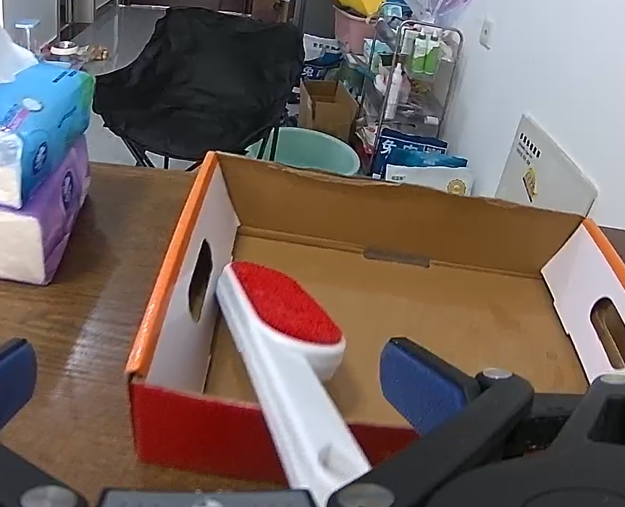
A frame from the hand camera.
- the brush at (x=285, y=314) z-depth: 28 centimeters
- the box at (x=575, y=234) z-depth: 44 centimeters
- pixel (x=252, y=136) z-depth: 144 centimeters
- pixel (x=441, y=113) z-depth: 199 centimeters
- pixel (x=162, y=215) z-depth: 45 centimeters
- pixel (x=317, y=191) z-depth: 42 centimeters
